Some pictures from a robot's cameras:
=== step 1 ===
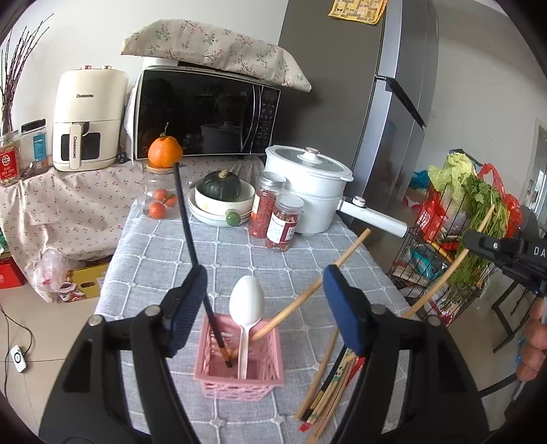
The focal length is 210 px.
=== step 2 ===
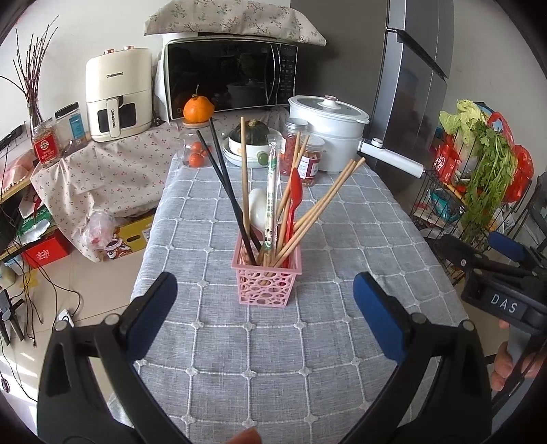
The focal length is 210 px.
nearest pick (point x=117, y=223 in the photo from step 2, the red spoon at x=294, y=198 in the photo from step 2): red spoon at x=294, y=198 in the photo from step 2
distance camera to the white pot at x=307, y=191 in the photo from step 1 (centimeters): 45.5
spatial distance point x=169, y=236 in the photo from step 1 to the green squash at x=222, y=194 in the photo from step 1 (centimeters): 15.1
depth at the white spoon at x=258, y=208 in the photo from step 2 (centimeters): 25.7
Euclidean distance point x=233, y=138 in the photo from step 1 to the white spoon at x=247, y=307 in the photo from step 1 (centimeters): 55.0
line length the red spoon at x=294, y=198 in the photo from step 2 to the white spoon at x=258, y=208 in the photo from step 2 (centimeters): 4.7
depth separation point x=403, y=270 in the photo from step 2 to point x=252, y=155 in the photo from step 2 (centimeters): 18.3
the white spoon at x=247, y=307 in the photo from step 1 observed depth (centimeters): 17.8
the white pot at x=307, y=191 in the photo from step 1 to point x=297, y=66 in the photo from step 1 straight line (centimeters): 43.9
